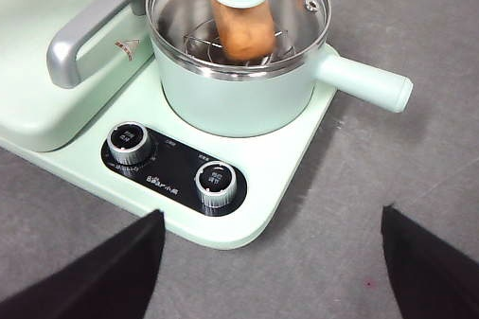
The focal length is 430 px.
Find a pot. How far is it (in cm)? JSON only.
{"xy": [225, 97], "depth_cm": 34.5}
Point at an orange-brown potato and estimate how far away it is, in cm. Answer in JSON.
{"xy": [247, 30], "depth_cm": 36.6}
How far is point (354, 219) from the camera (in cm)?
40.9
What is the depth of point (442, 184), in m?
0.437
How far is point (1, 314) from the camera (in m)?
0.072
